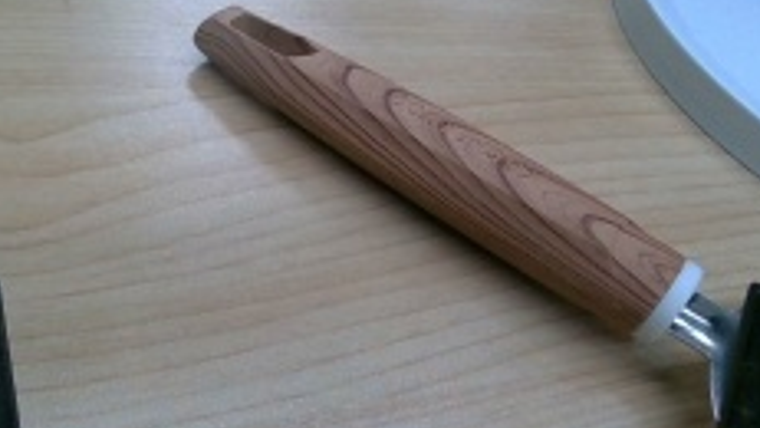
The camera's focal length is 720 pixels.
- After mirroring the image left-to-right, is the wooden handle at <511, 205> on the right or left side?
a) left b) right
- a
- Does a rightward nudge carry the wooden handle at <511, 205> away from the centre or toward the centre of the image?
a) away from the centre b) toward the centre
- a
